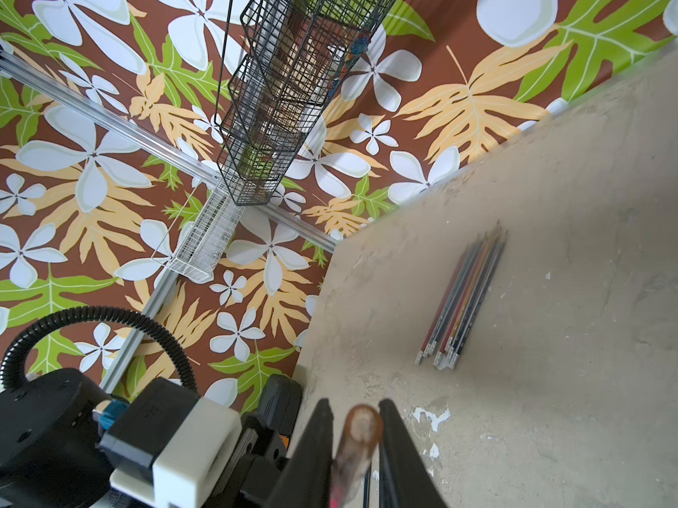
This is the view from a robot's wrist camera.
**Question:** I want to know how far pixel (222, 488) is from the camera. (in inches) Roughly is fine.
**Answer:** 7 inches

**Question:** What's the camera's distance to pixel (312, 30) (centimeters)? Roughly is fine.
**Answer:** 43 centimeters

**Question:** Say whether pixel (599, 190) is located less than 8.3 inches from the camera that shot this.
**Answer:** Nope

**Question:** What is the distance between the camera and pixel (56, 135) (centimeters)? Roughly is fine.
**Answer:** 76 centimeters

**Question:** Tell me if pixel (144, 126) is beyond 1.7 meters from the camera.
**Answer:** Nope

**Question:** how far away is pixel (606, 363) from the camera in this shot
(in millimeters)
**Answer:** 231 millimeters

